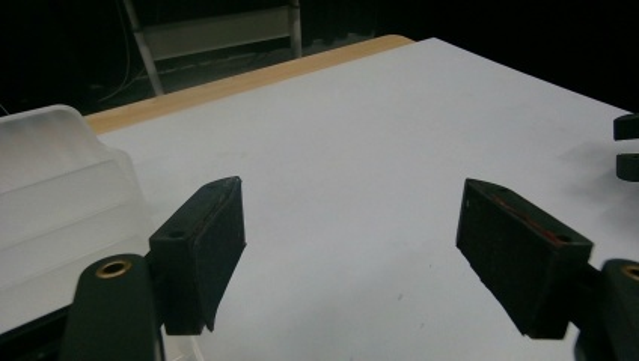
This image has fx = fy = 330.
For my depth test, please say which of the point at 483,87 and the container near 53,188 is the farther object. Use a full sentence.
Comparing the point at 483,87 with the container near 53,188, the object at greater depth is the point at 483,87.

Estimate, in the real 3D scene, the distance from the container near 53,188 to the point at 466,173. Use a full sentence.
The distance from the container near 53,188 to the point at 466,173 is 333 mm.

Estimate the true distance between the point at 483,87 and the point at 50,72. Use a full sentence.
Between the point at 483,87 and the point at 50,72, the distance is 1463 mm.

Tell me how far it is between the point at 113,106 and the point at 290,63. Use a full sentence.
The distance of the point at 113,106 from the point at 290,63 is about 1387 mm.

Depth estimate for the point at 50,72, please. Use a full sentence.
By my estimate, the point at 50,72 is 1201 mm from the camera.

